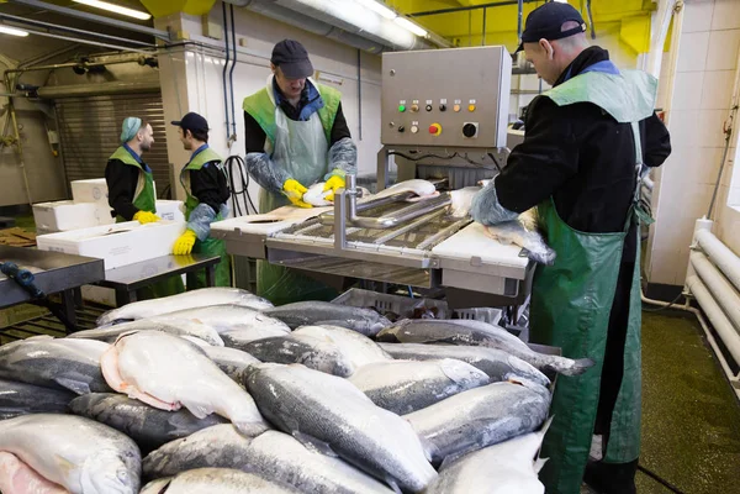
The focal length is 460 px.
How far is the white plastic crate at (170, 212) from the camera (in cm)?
399.8
